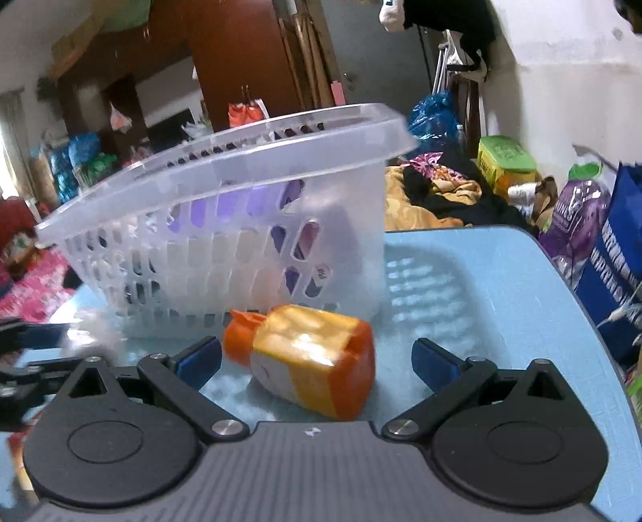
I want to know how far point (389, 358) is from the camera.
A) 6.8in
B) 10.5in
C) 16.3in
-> A)
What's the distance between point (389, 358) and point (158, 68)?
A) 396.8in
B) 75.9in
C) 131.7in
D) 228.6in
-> C)
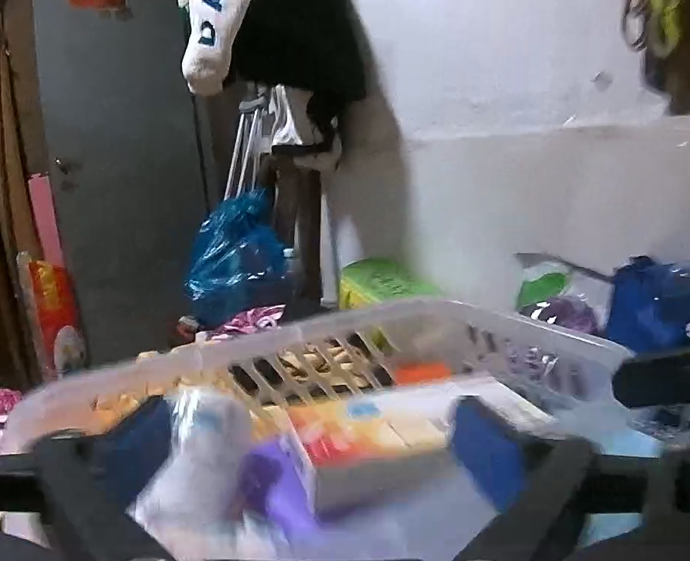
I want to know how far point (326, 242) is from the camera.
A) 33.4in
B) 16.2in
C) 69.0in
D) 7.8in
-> C)
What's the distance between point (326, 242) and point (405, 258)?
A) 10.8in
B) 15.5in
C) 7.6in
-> B)
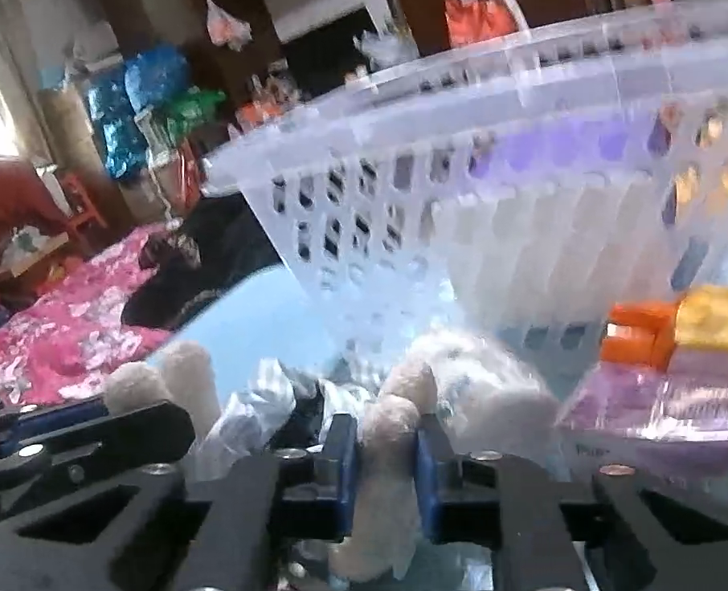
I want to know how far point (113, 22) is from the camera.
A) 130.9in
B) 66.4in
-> A)
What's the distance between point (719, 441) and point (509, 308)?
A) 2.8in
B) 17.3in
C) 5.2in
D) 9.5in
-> C)
